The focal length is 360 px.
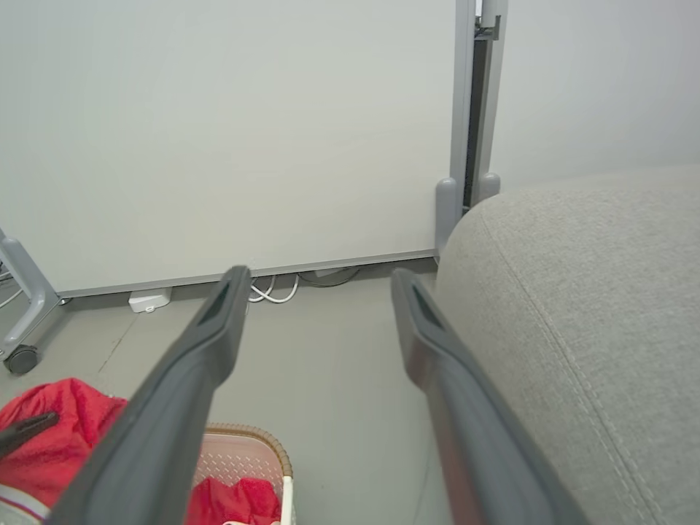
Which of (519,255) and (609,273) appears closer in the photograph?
(609,273)

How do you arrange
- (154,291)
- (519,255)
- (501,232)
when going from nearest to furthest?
1. (519,255)
2. (501,232)
3. (154,291)

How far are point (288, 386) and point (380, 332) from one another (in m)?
0.211

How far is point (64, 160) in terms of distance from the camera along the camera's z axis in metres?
0.631

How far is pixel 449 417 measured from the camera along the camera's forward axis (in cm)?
6.7

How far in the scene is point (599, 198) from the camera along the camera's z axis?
35.2 cm

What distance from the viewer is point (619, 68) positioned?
1.950ft

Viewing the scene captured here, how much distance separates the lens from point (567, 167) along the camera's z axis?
70.1cm

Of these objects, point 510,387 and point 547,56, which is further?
point 547,56

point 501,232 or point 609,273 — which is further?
point 501,232

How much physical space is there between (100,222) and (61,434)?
621mm

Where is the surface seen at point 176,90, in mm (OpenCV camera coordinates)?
(-295, -294, 576)

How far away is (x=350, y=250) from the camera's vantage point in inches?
31.08

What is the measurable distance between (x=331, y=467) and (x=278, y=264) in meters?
0.431

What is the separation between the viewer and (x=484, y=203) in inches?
16.92

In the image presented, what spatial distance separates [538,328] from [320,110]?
1.654 ft

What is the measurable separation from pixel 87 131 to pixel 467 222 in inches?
26.40

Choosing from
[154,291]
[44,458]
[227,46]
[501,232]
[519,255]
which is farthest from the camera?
[154,291]

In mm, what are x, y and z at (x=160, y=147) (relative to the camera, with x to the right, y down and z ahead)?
(-353, -215, 630)

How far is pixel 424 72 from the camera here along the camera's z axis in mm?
589

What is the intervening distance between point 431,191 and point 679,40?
0.452 meters

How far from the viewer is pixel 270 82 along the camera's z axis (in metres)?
0.580

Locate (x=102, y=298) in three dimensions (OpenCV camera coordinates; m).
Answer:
(-0.674, 0.098, 0.909)
